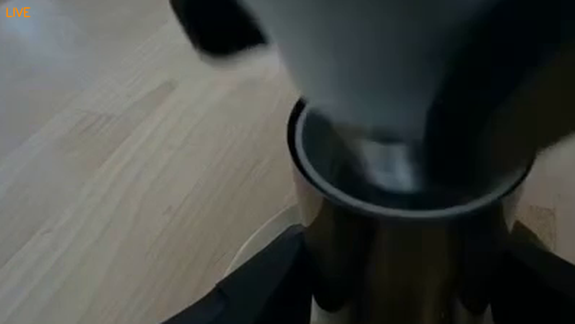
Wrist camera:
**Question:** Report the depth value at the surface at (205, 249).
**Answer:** 16 cm

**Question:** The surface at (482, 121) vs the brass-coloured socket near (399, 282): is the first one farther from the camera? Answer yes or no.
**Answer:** No

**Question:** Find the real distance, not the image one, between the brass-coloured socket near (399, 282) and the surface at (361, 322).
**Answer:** 2 cm

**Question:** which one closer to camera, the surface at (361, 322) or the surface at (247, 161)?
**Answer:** The surface at (361, 322)

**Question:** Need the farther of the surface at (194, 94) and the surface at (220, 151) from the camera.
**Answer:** The surface at (194, 94)

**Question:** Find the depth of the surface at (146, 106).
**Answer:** 23 cm

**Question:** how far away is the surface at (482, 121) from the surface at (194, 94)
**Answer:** 20 cm

